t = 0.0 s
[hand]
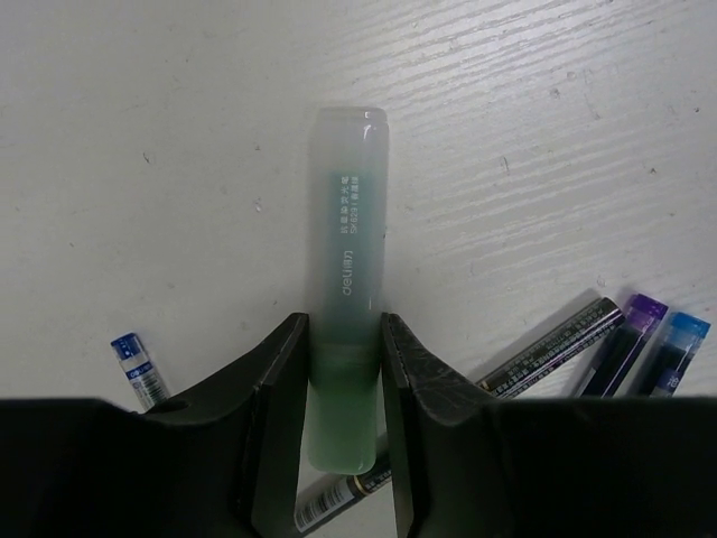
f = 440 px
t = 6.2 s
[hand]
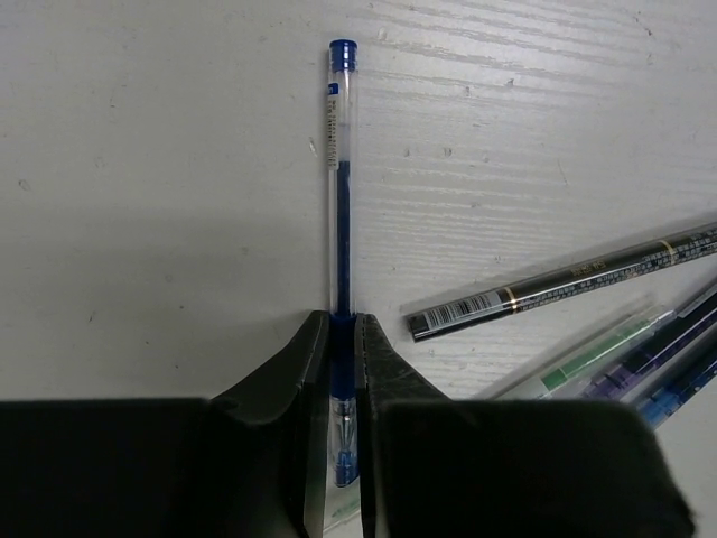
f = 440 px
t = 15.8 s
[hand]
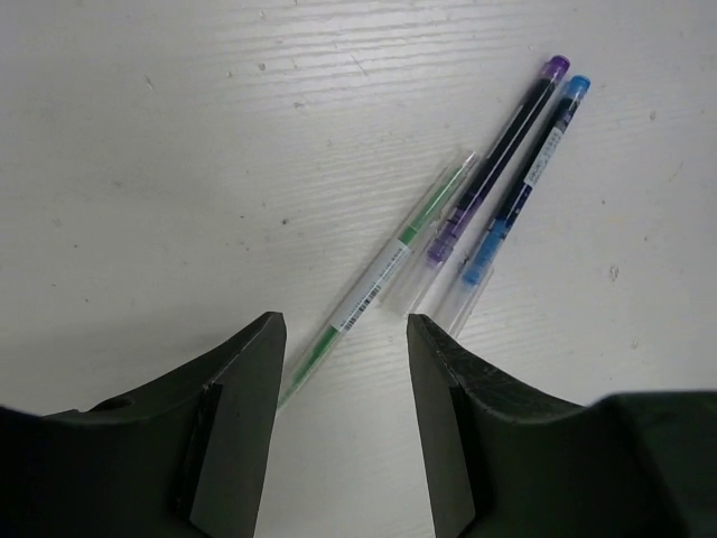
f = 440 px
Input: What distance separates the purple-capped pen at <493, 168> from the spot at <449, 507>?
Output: 156 mm
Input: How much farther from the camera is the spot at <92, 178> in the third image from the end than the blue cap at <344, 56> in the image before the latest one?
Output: 22 mm
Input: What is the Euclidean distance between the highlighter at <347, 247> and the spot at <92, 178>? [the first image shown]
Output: 95 mm
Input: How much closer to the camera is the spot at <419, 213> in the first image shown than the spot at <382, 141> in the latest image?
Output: 48 mm
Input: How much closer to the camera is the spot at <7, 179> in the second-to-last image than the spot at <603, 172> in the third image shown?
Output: 90 mm
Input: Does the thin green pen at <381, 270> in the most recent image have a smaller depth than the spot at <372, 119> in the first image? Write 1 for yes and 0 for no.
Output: 0
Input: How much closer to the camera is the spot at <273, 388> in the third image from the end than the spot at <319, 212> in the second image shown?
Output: 58 mm
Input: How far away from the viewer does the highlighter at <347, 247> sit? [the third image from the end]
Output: 136 mm
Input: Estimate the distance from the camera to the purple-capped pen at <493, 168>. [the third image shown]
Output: 200 mm
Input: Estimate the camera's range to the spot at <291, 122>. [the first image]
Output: 142 mm
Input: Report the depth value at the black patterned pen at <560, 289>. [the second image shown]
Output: 151 mm
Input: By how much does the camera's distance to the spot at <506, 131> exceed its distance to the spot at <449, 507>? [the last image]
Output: 119 mm
